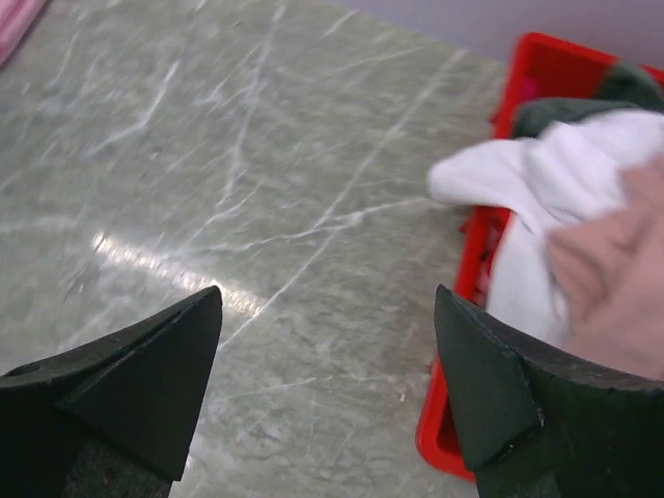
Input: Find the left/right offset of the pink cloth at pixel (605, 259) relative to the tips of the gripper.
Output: Right by 17.6 cm
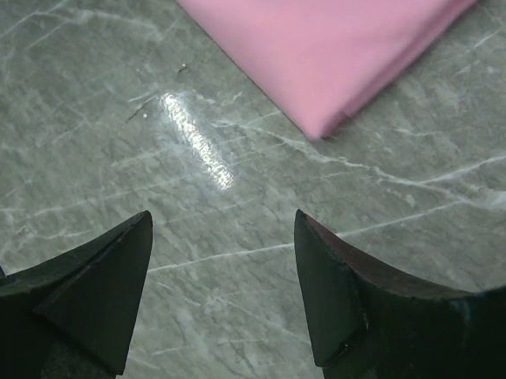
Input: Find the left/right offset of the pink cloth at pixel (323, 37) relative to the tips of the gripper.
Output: Right by 6.6 cm
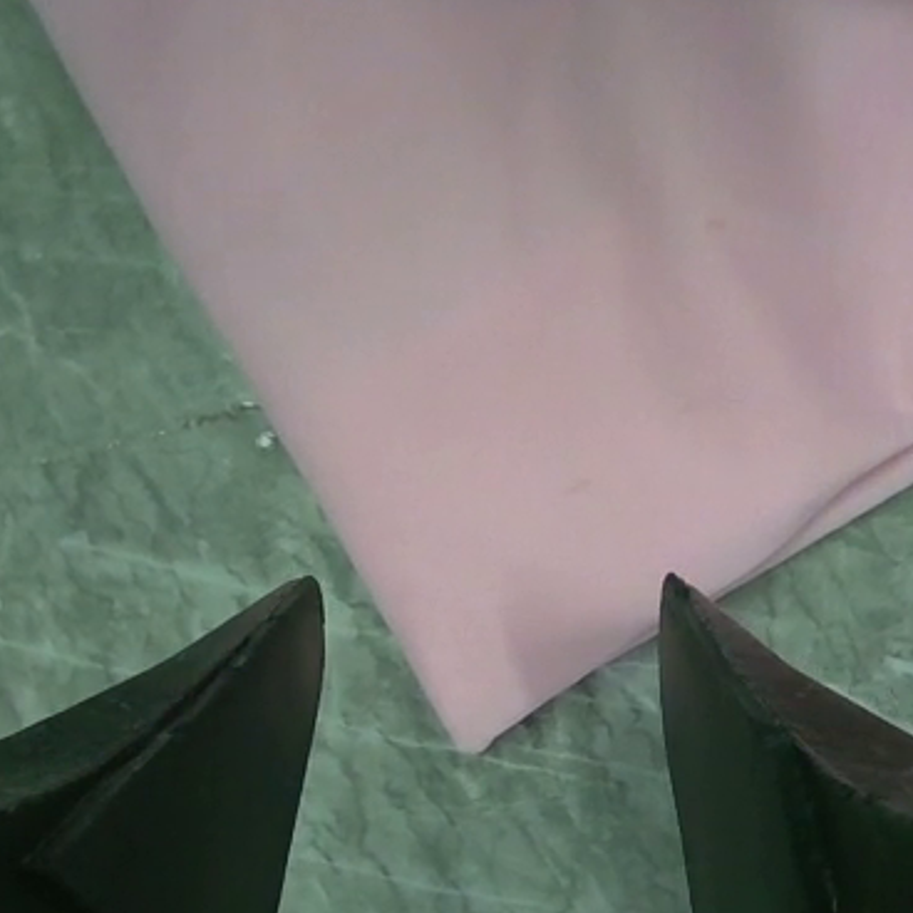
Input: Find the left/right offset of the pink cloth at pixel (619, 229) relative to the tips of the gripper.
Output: Right by 2.6 cm
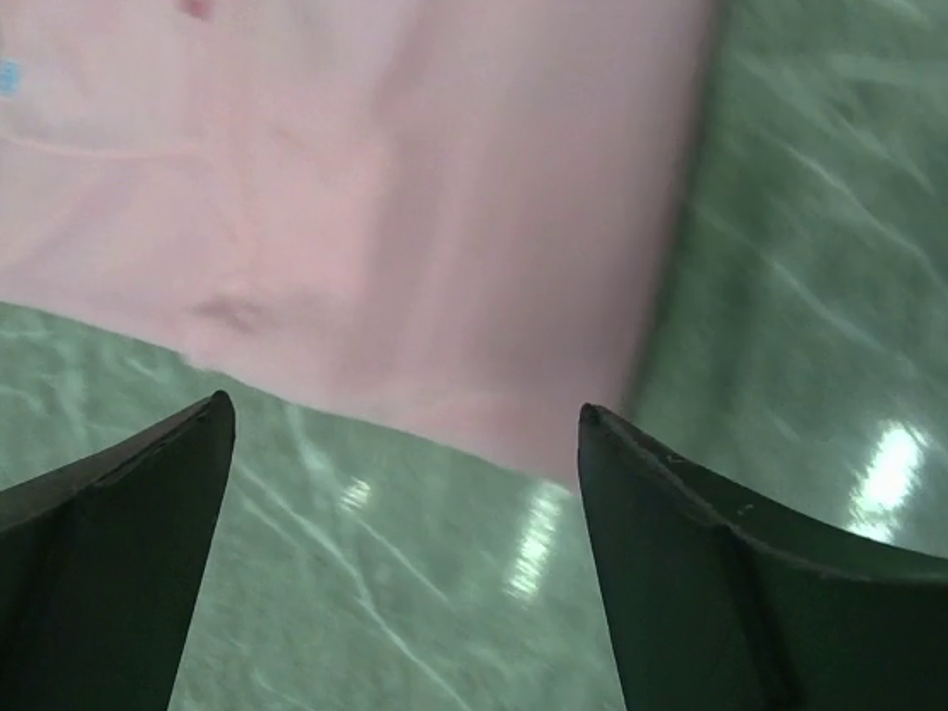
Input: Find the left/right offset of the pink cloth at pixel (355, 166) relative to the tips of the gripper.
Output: Left by 2.6 cm
